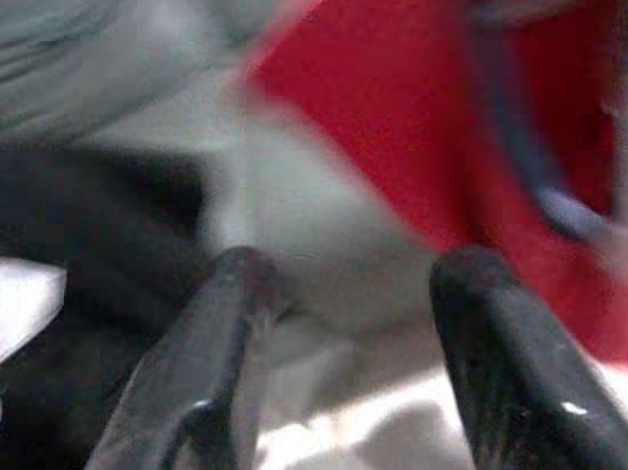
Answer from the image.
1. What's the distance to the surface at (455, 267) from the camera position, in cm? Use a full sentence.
The depth of the surface at (455, 267) is 8.3 centimetres.
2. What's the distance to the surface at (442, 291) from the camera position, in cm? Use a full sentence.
The depth of the surface at (442, 291) is 8.7 centimetres.
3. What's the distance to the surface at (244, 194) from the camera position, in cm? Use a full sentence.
The depth of the surface at (244, 194) is 51.5 centimetres.
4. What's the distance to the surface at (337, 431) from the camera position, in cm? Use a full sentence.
The depth of the surface at (337, 431) is 76.2 centimetres.
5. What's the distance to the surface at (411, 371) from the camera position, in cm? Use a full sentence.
The depth of the surface at (411, 371) is 77.3 centimetres.
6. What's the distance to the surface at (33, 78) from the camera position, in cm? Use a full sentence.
The depth of the surface at (33, 78) is 84.6 centimetres.
